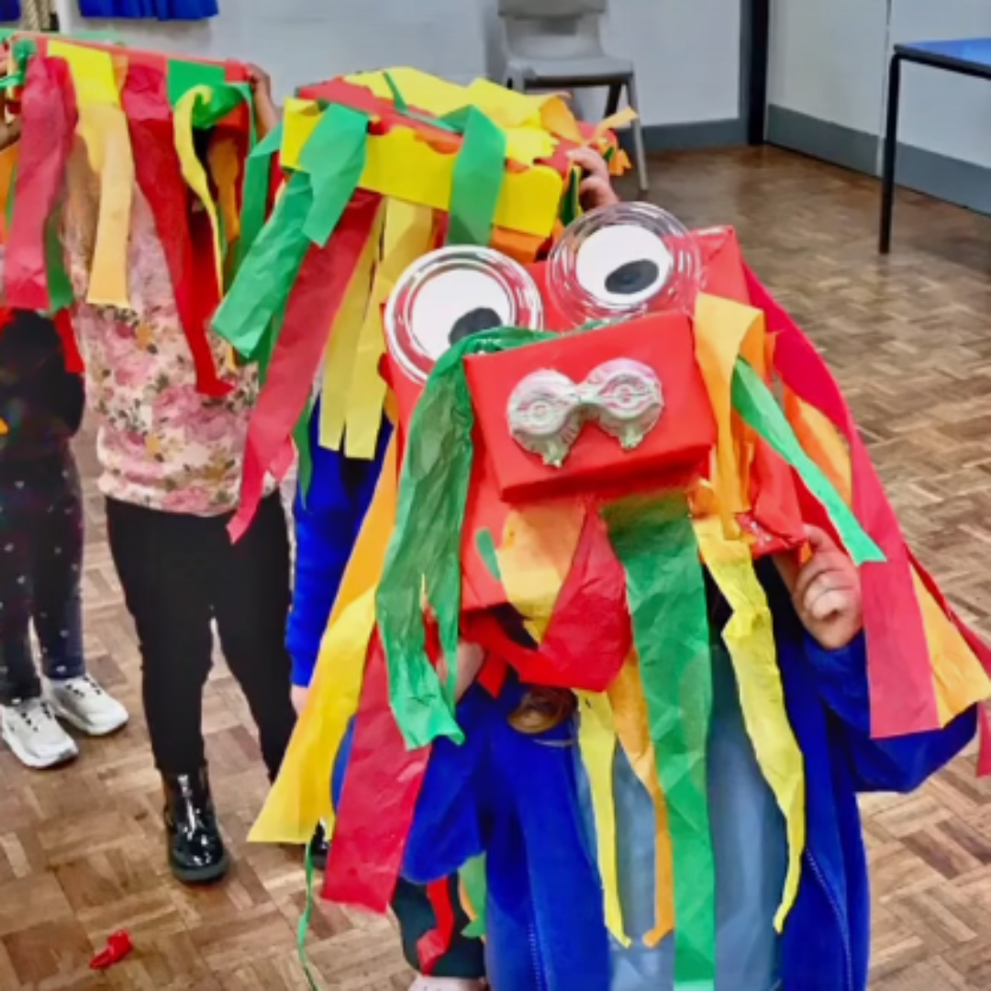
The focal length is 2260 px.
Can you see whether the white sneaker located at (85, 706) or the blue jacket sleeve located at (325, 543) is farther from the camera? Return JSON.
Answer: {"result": "white sneaker"}
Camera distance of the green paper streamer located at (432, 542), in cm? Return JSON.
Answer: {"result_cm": 183.6}
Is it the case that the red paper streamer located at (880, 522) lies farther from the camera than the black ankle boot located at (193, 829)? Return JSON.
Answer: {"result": false}
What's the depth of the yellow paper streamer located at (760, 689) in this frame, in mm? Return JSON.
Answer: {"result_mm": 1904}
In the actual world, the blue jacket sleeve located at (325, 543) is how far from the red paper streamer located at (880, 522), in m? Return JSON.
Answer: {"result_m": 0.615}
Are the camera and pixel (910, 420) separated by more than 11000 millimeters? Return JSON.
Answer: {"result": false}
